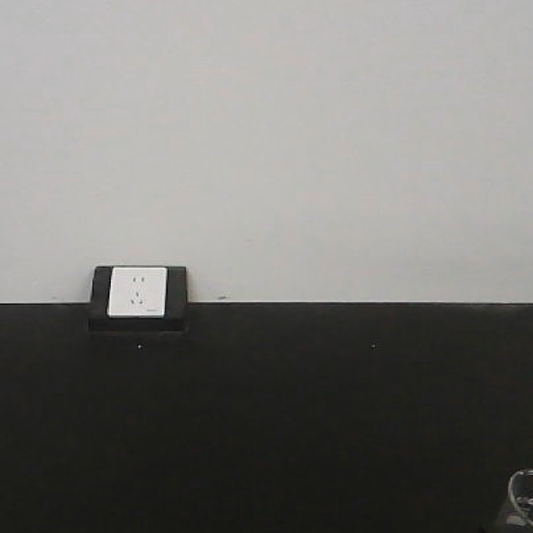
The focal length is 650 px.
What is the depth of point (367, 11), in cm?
89.2
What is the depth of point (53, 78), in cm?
92.3
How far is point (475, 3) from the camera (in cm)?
89.1
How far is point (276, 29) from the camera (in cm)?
90.2
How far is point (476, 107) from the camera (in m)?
0.954
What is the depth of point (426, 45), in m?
0.919
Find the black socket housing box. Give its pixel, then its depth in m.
(176, 319), 0.990 m
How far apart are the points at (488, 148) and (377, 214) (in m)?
0.189
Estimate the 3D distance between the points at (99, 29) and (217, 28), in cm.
16.2
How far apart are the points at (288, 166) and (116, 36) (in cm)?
30.9
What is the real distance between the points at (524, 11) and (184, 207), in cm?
55.7
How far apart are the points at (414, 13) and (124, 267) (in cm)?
56.4
